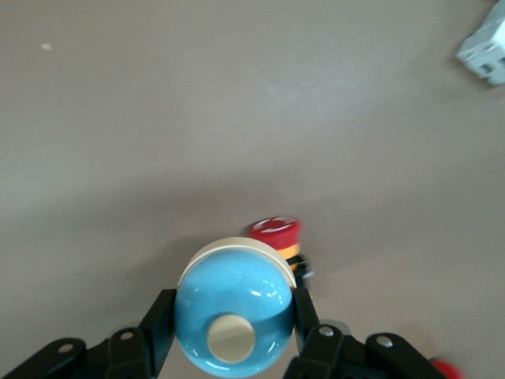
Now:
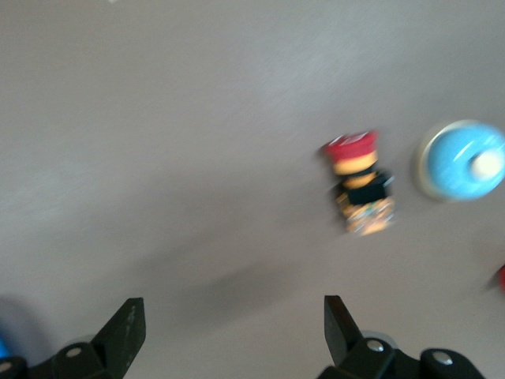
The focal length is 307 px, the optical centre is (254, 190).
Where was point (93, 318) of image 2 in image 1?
out of view
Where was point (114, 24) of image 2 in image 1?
[46, 70]
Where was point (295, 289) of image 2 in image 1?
hidden
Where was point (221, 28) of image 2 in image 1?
[160, 91]
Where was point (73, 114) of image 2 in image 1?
out of view
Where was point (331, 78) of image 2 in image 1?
[269, 157]
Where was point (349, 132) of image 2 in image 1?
[282, 213]
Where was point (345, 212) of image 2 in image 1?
hidden
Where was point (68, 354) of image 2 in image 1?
on the gripper
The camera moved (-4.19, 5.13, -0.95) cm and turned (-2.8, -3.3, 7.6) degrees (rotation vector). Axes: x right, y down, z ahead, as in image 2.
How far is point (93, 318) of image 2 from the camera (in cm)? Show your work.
Same point in image 1: out of view, so can't triangulate
Estimated depth ~ 27.8 cm
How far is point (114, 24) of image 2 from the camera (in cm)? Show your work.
Same point in image 1: (46, 70)
Lens distortion: small
Without the rotation = (46, 70) rotated by (2.8, 3.3, -7.6) degrees = (53, 84)
Shift in x = 53 - 114 = -61 px
Pixels from centre = 53 - 254 = -201 px
Depth = (focal length * move right - pixels from centre * move ahead) / shift = (307 * (-4.19) - (-201) * (-0.95)) / (-61) = (-1286.33 - 190.95) / (-61) = -1477.28 / (-61) = 24.2 cm
